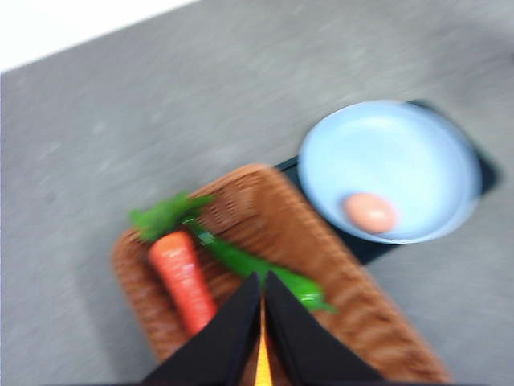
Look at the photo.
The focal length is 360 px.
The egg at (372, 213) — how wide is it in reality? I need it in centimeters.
Approx. 4 cm
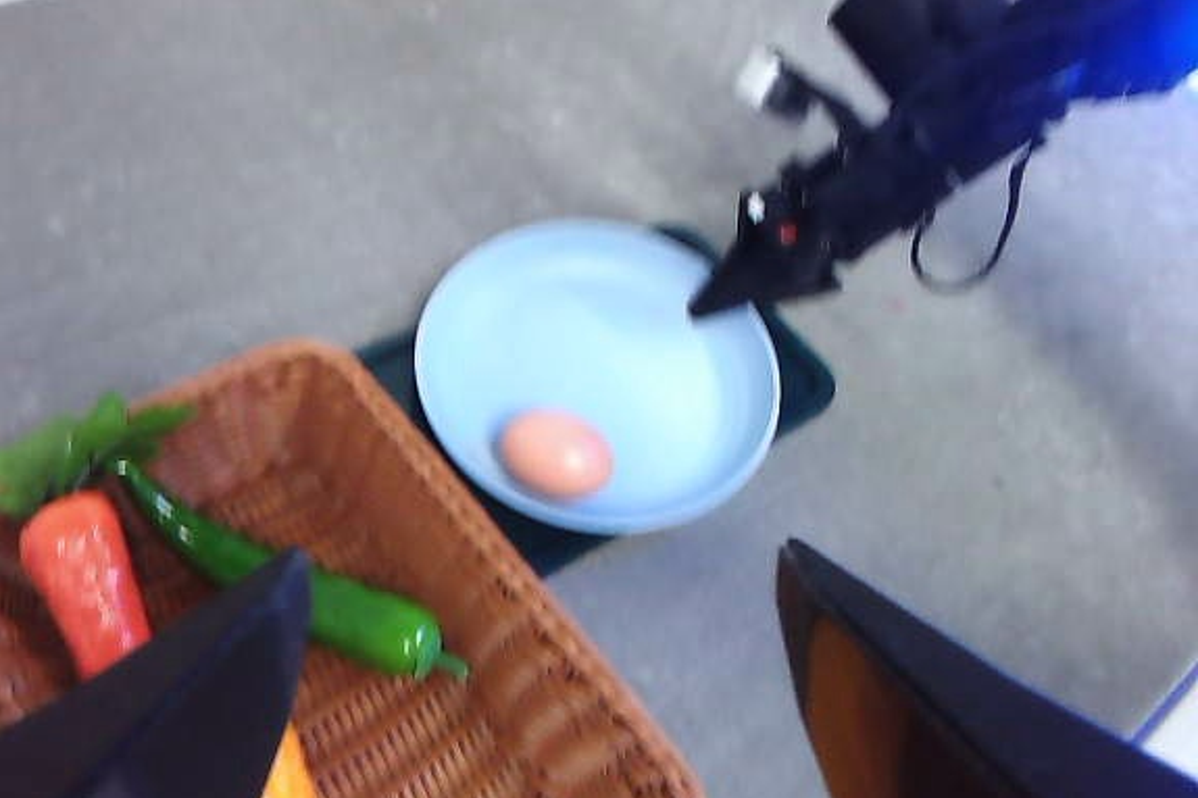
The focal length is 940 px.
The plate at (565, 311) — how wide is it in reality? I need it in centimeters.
Approx. 21 cm
